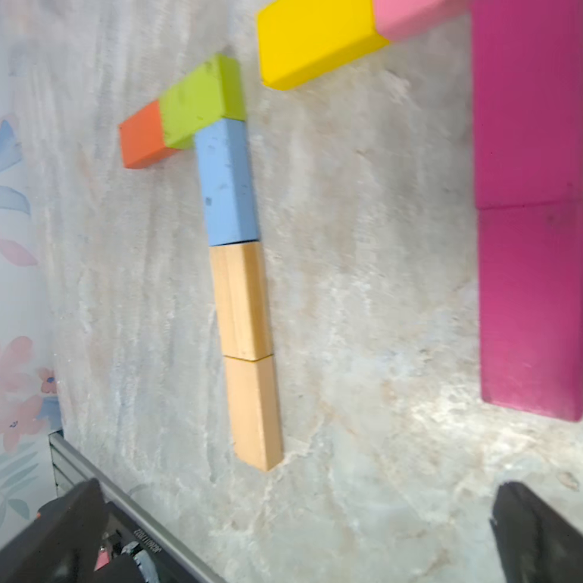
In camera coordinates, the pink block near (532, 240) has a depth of 4.7 inches.
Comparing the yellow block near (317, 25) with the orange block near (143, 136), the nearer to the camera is the yellow block.
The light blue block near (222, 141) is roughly 1.2 inches across.
